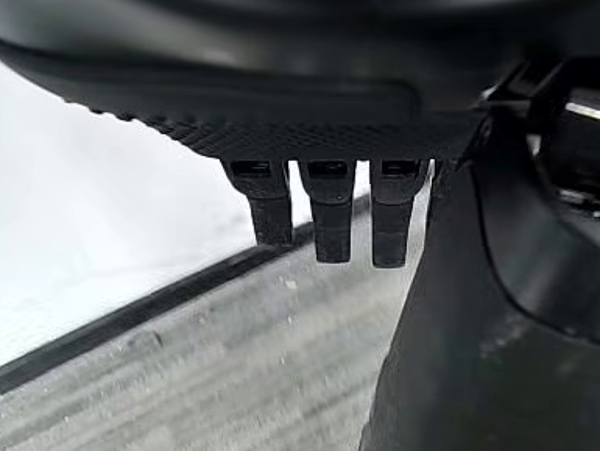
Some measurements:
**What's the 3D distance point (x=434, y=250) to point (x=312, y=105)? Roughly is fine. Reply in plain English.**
Between point (x=434, y=250) and point (x=312, y=105), the distance is 3 centimetres.

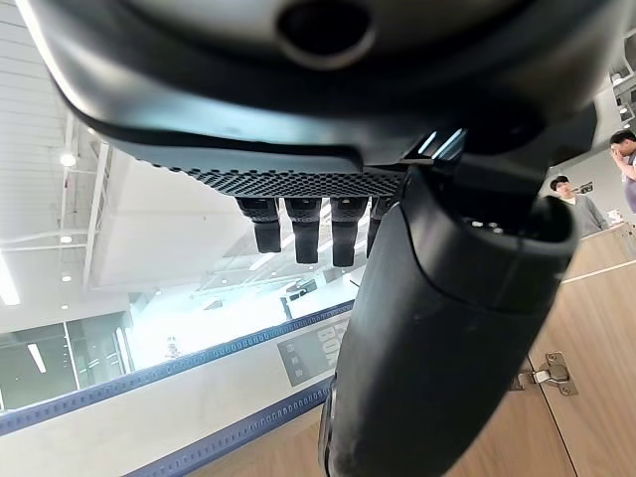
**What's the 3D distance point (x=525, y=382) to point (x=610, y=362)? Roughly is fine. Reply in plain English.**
Between point (x=525, y=382) and point (x=610, y=362), the distance is 10 centimetres.

